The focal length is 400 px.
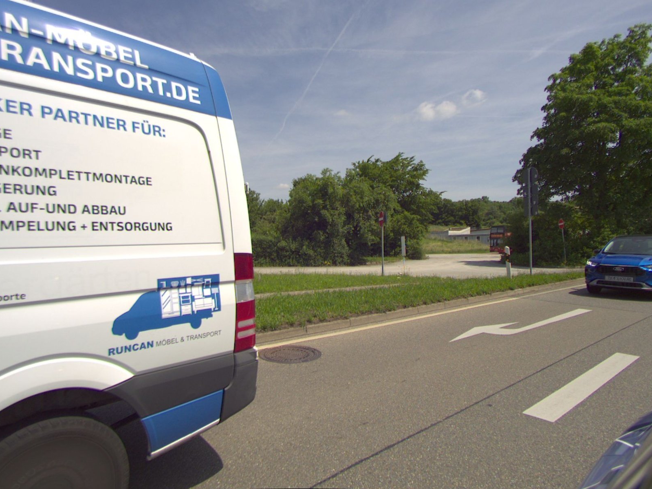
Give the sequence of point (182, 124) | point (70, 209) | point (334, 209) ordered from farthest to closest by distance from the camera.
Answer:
point (334, 209) → point (182, 124) → point (70, 209)

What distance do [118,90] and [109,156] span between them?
1.14 ft

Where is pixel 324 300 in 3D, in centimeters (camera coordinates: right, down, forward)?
(-5, 106, 791)

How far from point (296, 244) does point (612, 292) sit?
15628 mm

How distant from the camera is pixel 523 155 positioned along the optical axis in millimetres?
27978

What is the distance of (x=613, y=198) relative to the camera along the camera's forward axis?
25765 millimetres

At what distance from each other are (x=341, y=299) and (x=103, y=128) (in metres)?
6.54

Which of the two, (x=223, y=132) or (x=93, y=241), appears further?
(x=223, y=132)

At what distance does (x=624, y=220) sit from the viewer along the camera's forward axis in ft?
86.6

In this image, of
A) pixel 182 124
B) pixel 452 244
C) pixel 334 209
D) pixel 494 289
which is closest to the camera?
pixel 182 124

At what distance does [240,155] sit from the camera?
256 centimetres

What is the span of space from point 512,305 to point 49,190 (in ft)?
31.7

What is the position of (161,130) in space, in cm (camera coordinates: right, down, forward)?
(-93, -62, 221)

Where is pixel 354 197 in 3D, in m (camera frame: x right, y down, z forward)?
(1.75, -2.79, 25.27)

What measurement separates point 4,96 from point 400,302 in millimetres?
7518

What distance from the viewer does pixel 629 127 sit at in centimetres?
2383

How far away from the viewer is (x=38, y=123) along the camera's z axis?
1790 mm

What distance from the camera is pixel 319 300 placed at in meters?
7.86

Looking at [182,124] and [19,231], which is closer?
[19,231]

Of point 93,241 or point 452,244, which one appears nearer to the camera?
point 93,241

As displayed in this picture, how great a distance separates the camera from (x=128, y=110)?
2.10 metres

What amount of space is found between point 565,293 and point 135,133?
1229 cm

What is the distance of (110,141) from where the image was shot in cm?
201
